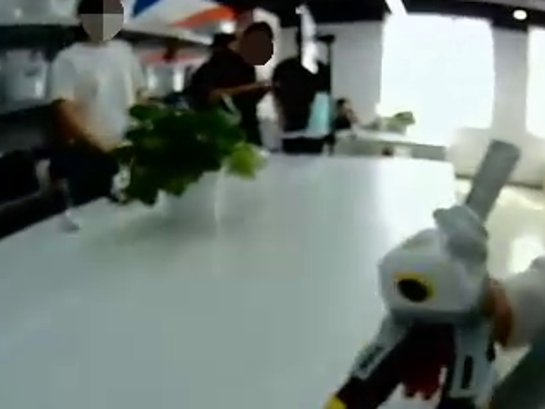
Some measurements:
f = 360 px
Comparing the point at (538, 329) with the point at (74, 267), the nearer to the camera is the point at (538, 329).
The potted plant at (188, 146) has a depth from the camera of 77 cm.
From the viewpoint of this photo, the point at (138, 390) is 33 cm away.
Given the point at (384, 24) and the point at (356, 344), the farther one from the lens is the point at (384, 24).
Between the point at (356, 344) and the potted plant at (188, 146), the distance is 55 cm.
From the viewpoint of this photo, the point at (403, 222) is 83 cm away.
